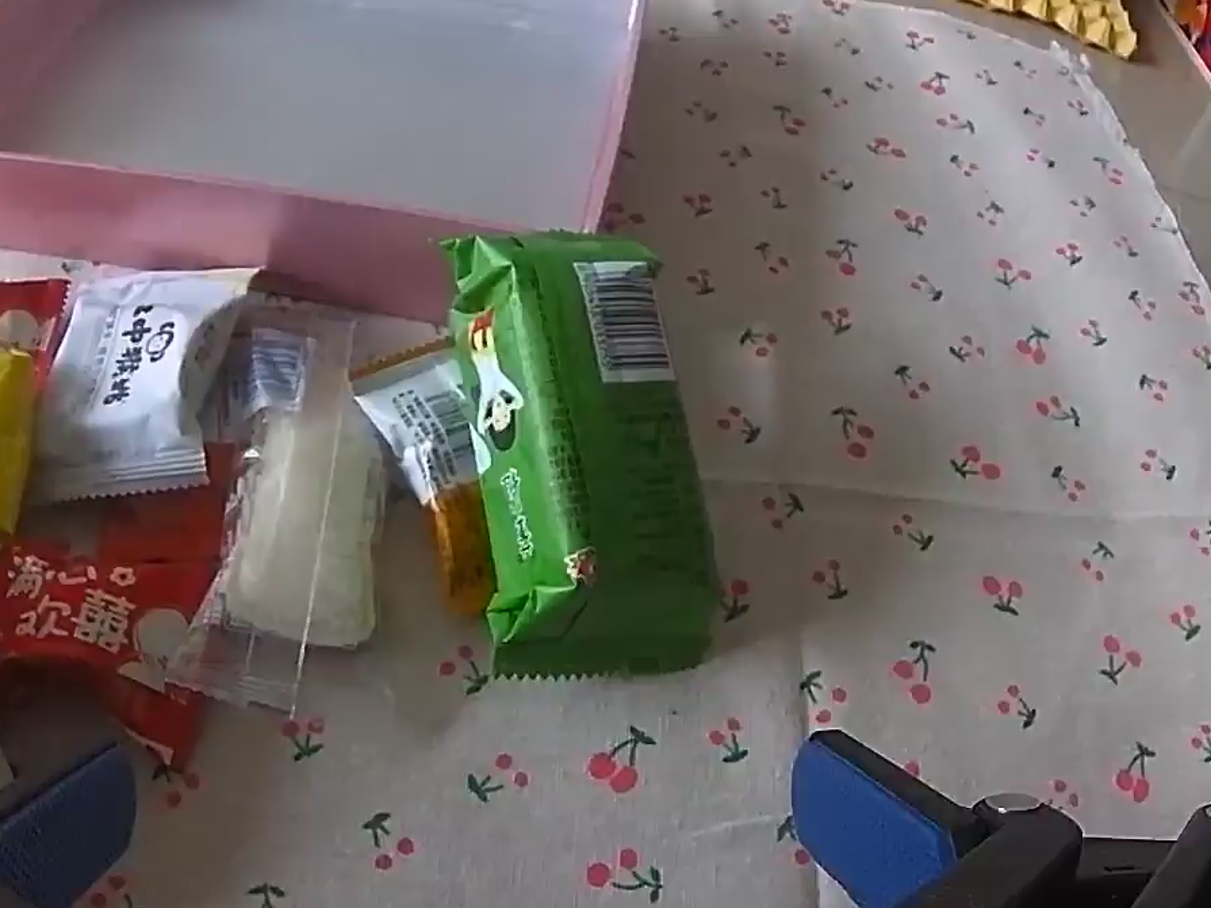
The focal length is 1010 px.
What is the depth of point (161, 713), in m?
0.23
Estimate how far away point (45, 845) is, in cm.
9.7
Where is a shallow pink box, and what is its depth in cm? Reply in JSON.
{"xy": [246, 202], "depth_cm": 27.9}
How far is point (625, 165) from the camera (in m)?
0.36
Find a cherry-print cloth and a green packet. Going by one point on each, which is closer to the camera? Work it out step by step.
Cherry-print cloth: at (935, 407), depth ≈ 29.7 cm
Green packet: at (579, 459), depth ≈ 22.3 cm
Compare the depths: 22.3 < 29.7
Answer: green packet
